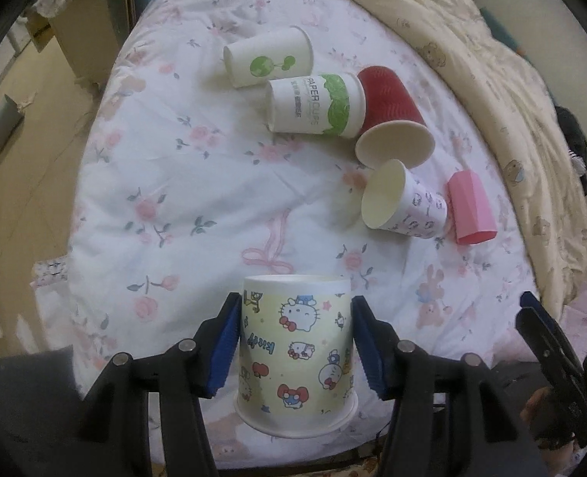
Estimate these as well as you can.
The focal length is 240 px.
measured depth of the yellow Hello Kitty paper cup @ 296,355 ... 0.088 meters
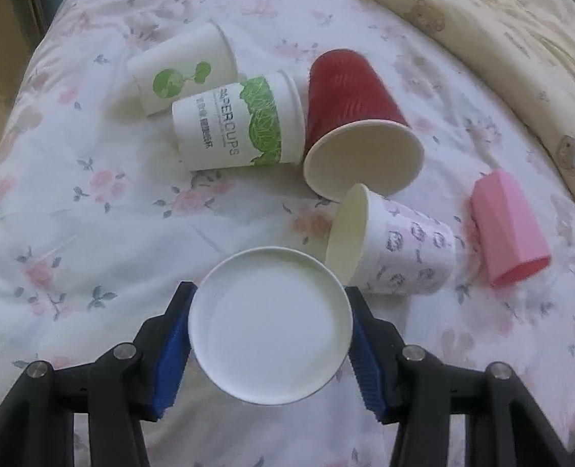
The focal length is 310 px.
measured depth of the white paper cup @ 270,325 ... 0.090 meters
